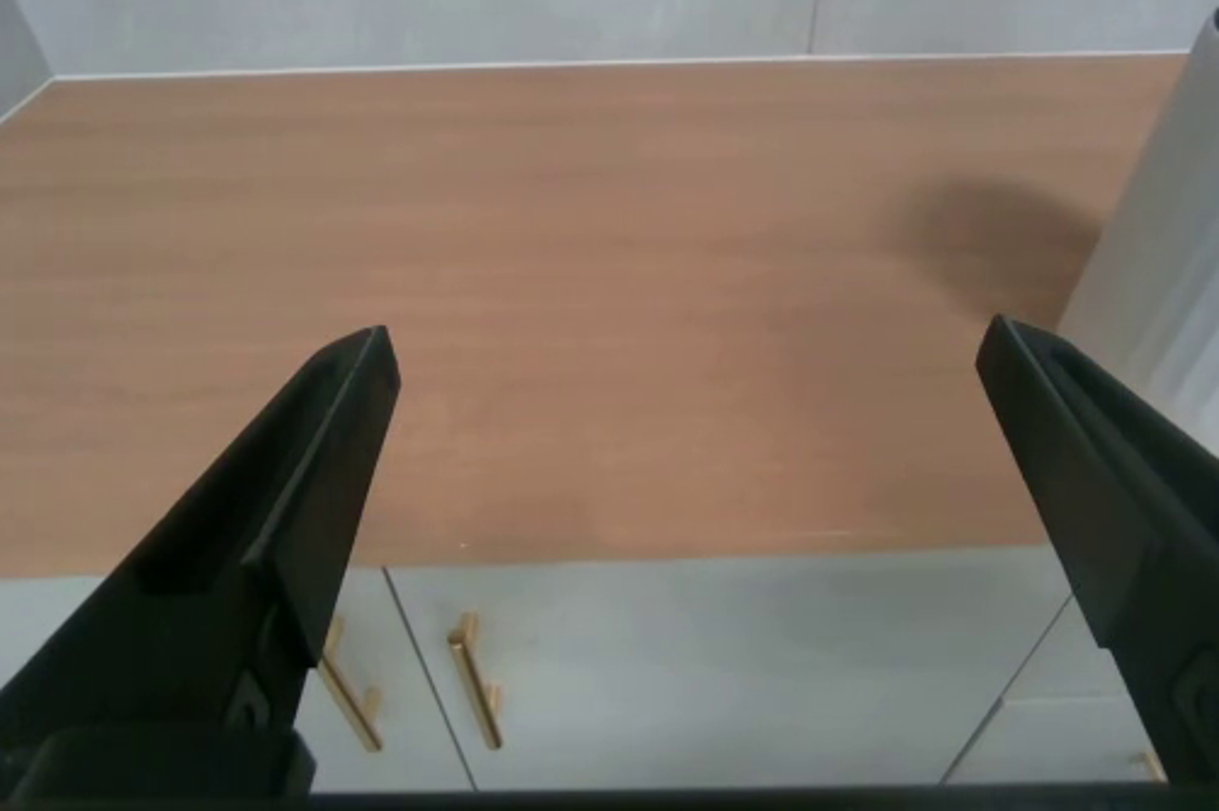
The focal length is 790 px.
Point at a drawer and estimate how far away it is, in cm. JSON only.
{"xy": [710, 673], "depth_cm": 49.9}
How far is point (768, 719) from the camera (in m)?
0.567
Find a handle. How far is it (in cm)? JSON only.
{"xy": [482, 690], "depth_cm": 47.4}
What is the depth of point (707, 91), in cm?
76.8
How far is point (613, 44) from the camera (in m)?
0.801
